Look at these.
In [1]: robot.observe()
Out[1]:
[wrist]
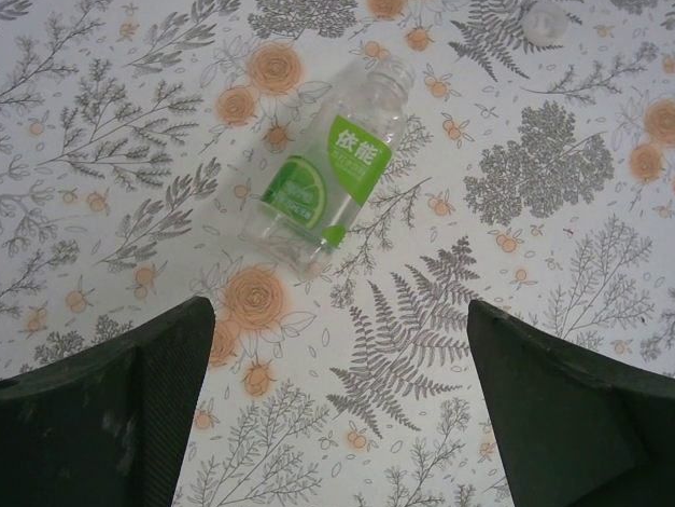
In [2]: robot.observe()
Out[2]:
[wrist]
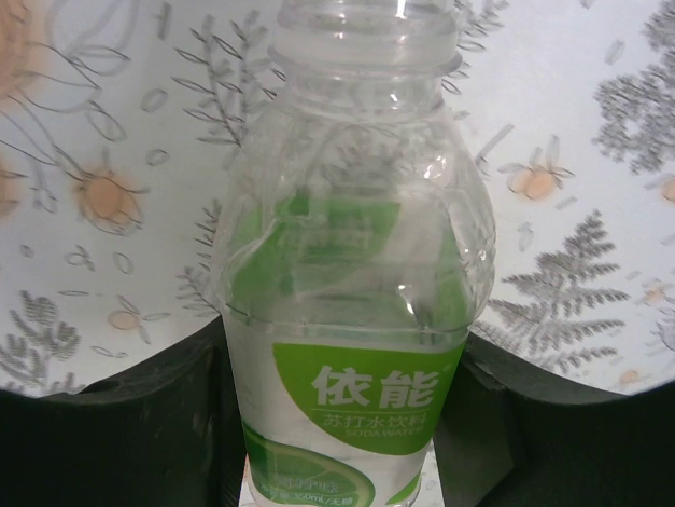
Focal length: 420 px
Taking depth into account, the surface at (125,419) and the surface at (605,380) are 23.0 cm apart.
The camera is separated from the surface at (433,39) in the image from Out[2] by 10.8 cm.
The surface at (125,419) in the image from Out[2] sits 6.0 cm from the camera.
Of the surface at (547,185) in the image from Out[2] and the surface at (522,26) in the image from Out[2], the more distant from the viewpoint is the surface at (547,185) in the image from Out[2].
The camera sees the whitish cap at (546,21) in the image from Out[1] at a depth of 34.9 cm.
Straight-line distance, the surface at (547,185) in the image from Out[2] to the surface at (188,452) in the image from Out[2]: 12.9 cm.
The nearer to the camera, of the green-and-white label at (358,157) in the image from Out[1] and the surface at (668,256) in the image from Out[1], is the green-and-white label at (358,157) in the image from Out[1].
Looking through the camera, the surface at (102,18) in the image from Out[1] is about 30.7 cm away.
